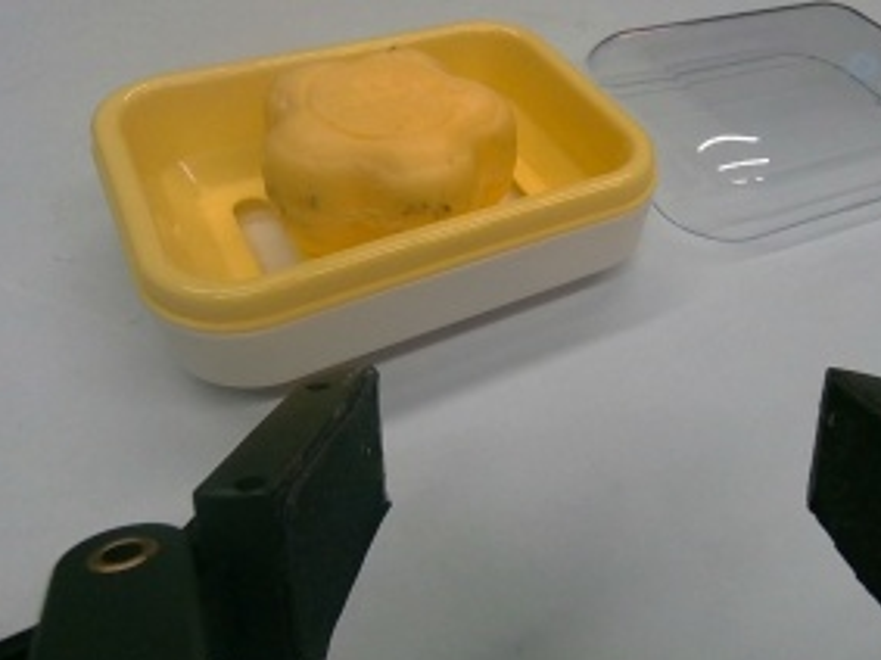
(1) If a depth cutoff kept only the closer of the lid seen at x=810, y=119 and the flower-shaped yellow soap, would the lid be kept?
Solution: no
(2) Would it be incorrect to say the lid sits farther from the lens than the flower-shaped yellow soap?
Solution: no
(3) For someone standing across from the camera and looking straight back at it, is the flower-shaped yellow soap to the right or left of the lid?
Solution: right
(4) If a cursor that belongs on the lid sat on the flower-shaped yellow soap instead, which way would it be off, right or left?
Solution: left
